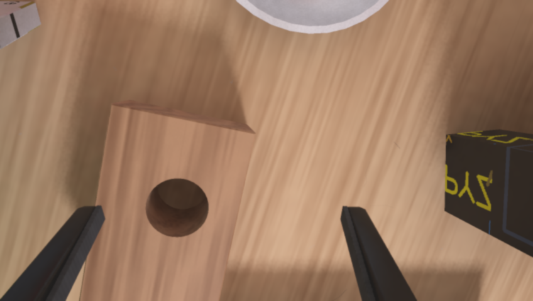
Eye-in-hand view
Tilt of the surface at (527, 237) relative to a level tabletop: 90 deg
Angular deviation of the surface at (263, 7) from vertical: 34 deg
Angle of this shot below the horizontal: 77 deg
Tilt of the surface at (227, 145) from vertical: 90 deg
